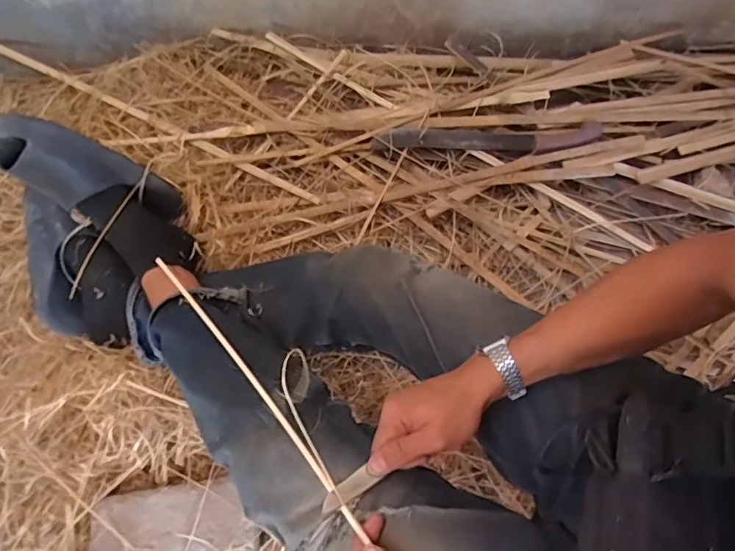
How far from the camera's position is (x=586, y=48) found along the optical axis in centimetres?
101.0

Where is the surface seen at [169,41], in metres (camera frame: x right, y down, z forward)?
(-0.389, -0.469, 1.026)

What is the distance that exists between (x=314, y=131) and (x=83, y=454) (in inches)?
23.55

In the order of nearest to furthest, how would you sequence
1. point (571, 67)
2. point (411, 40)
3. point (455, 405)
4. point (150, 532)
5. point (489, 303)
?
point (455, 405) < point (489, 303) < point (150, 532) < point (571, 67) < point (411, 40)

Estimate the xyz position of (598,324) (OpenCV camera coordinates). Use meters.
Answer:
(0.214, 0.045, 0.446)

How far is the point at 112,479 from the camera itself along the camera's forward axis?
0.77 m

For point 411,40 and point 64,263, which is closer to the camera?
point 64,263

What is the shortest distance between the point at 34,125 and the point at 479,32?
0.77 m

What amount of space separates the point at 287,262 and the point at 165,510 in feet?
1.20

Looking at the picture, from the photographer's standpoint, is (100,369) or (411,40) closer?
(100,369)

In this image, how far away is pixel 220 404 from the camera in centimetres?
54.5

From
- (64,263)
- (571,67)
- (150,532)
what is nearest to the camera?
(150,532)

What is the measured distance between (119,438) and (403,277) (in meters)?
0.48

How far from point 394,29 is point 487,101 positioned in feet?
0.87

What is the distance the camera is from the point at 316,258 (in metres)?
0.71

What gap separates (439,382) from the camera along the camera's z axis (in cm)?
48.6

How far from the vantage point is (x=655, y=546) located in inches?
12.50

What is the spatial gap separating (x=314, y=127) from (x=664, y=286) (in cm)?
65.3

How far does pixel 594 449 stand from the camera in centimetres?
35.5

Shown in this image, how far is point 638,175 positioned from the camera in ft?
2.81

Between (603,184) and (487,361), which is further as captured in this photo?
(603,184)

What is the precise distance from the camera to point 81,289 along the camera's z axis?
0.83 metres

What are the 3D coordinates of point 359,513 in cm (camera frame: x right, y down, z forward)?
(-0.4, 20.5, 45.5)
